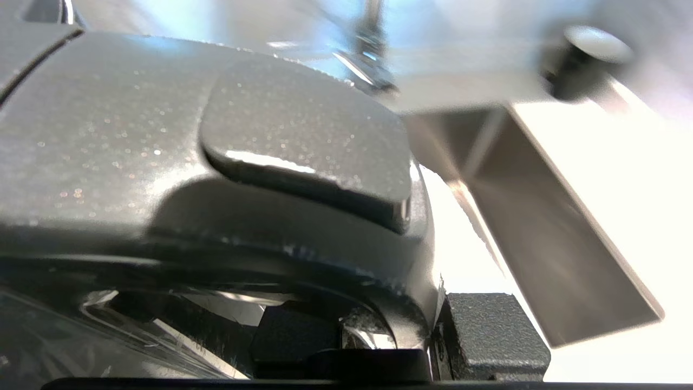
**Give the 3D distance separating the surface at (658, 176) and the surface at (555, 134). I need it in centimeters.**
15.5 centimeters.

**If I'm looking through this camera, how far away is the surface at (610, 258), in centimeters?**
46.0 centimeters.

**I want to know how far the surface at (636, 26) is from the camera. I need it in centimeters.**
54.9 centimeters.

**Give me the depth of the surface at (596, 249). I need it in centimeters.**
47.7 centimeters.

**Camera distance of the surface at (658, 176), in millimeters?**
525 millimeters.

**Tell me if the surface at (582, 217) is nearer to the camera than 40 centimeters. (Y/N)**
N.

